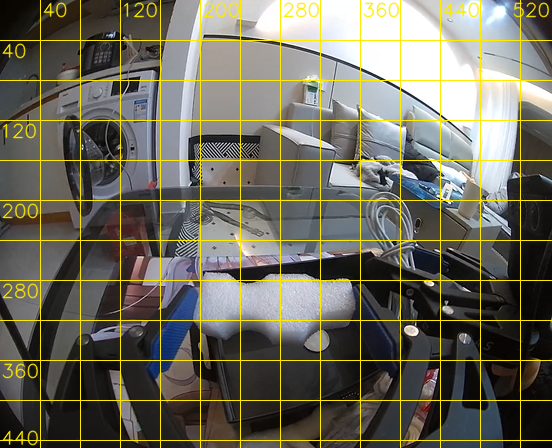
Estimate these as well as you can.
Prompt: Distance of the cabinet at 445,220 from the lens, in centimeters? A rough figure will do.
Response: Approx. 57 centimetres.

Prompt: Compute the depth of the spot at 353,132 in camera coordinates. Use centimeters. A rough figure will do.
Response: Approx. 129 centimetres.

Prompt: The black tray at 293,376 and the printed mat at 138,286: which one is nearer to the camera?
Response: The black tray.

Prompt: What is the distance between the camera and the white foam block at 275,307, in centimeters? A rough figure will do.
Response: Approx. 10 centimetres.

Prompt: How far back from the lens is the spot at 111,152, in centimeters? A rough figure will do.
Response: Approx. 78 centimetres.

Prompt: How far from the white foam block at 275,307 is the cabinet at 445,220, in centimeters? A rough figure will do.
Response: Approx. 77 centimetres.

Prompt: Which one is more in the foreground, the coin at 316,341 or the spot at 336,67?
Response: The coin at 316,341.

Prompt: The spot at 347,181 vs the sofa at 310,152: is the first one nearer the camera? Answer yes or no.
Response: No.

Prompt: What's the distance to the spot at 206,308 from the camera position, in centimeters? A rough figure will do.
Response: Approx. 10 centimetres.

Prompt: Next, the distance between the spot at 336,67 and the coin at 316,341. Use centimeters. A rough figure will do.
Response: Approx. 184 centimetres.

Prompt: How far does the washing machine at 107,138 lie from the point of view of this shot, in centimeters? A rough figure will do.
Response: Approx. 73 centimetres.

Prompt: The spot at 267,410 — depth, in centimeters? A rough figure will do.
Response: Approx. 13 centimetres.

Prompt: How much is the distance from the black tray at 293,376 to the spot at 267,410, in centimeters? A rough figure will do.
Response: Approx. 4 centimetres.

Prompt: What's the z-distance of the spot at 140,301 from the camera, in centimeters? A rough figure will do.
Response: Approx. 20 centimetres.

